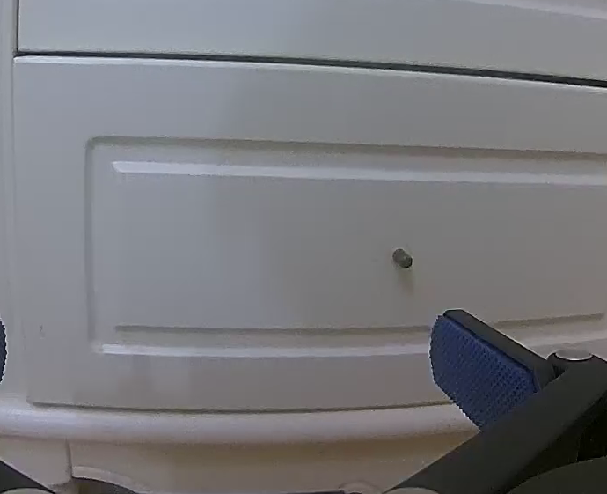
What's the distance from my viewpoint to point (187, 248)?
a: 34cm
b: 61cm
a
What's the z-distance of point (385, 21) from the camera?
a: 33cm
b: 58cm
a
Can you estimate how far point (385, 21) is from point (266, 159)?
a: 2cm
b: 21cm
c: 4cm
d: 10cm
d
depth from camera for point (334, 335)
a: 18cm
b: 79cm
c: 37cm
d: 166cm
c
